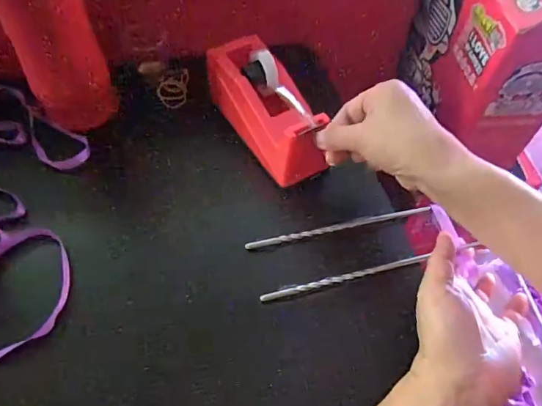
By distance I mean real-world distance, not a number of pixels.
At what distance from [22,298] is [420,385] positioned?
0.335 meters

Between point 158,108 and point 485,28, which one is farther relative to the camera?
point 158,108

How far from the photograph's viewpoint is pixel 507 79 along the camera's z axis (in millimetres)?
455

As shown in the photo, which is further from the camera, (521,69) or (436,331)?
(521,69)

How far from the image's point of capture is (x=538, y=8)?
0.420 metres

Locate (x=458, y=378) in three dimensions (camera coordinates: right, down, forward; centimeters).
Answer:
(12.0, 11.2, 27.9)

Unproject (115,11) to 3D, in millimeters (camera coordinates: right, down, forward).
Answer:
(-169, -209, 485)

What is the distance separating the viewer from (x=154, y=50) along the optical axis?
1.667 feet

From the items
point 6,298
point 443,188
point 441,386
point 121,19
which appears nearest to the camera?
point 441,386

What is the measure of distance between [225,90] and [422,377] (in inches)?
12.52

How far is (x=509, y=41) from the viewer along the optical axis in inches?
16.55

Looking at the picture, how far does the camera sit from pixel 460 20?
0.500 meters

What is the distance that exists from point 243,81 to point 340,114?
4.10 inches

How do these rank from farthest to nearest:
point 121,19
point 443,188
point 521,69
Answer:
point 121,19 → point 521,69 → point 443,188

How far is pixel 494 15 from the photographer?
0.438 metres

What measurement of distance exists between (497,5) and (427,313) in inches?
12.71

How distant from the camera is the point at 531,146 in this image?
5.658 feet

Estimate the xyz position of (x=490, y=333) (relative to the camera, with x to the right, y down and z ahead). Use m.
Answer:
(0.161, 0.095, 0.319)

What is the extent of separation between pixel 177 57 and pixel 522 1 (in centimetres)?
37.0

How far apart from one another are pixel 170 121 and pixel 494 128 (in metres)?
0.383

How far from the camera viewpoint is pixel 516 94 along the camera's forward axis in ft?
1.544

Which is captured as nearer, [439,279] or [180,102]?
[439,279]

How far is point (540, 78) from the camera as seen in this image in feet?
1.483
